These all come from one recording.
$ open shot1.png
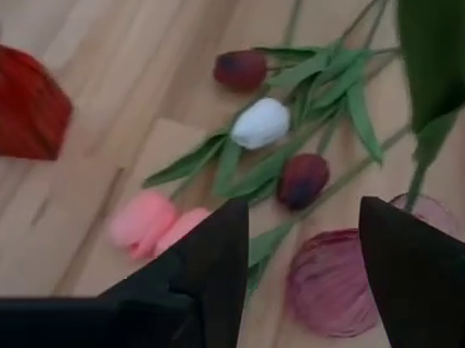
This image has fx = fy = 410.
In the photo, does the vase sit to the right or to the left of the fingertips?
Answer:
left
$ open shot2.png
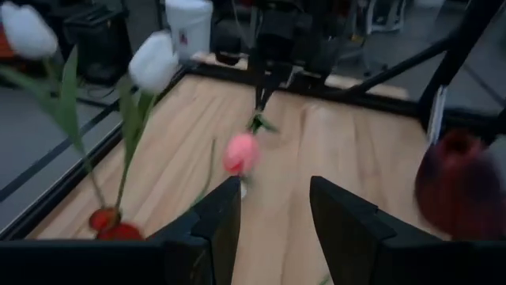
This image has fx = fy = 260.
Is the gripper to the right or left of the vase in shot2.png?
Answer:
left
